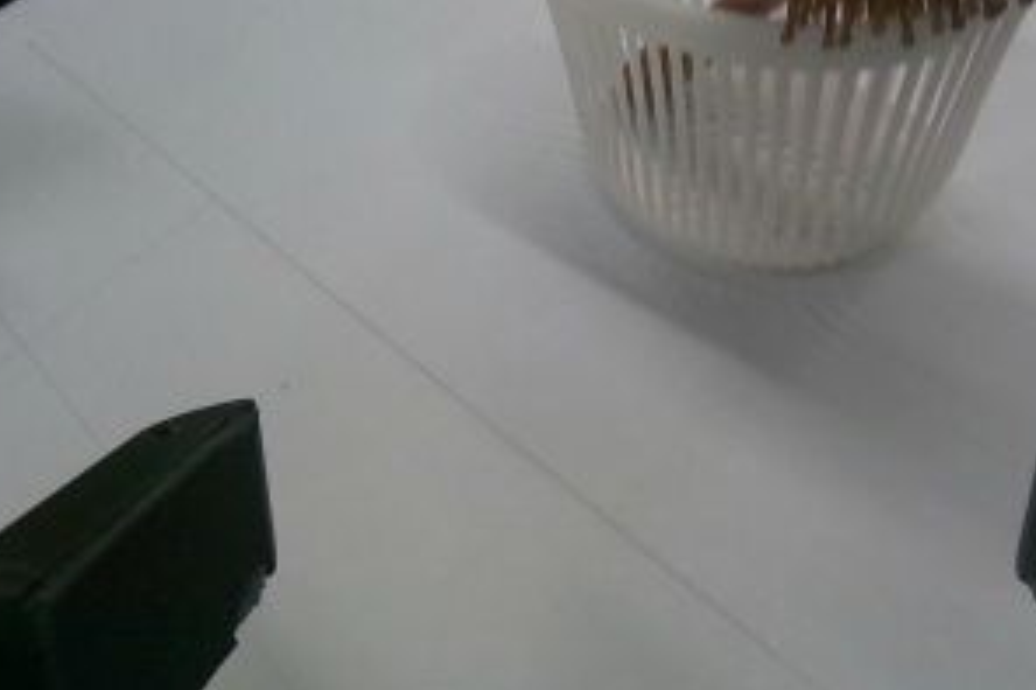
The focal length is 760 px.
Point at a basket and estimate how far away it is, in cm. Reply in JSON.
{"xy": [789, 127], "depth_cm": 19.8}
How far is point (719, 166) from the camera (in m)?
0.214
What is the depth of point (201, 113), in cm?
34.9
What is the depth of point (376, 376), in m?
0.256
